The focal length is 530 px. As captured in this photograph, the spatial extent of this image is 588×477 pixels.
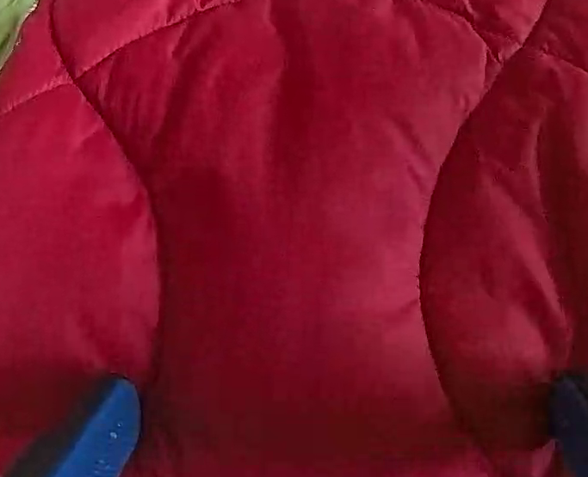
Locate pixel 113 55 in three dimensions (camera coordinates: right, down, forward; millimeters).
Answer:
(-59, -58, 156)

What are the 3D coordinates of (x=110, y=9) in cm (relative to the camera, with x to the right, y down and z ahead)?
(-6.7, -8.0, 16.8)

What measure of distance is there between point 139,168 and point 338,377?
7.4cm

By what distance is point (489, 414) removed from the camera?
0.340 ft

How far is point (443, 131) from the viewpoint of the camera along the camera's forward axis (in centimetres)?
12.5

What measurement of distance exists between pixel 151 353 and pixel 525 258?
87 mm

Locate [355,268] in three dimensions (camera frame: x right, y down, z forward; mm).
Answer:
(13, 7, 116)

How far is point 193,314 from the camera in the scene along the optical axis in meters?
0.119

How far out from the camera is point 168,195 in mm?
130

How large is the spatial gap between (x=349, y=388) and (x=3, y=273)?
95 millimetres

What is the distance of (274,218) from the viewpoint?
12.2 centimetres

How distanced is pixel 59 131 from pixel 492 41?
130 millimetres

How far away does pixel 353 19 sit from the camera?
147mm

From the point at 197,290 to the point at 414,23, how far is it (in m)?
0.097

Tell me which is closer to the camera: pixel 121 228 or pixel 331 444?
pixel 331 444

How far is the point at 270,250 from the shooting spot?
12.0 cm

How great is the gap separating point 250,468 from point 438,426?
0.138ft

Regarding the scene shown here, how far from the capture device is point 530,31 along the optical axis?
0.457ft

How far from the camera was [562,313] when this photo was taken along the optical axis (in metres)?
0.104

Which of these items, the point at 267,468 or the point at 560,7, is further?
the point at 560,7

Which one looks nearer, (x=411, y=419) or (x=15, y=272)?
(x=411, y=419)
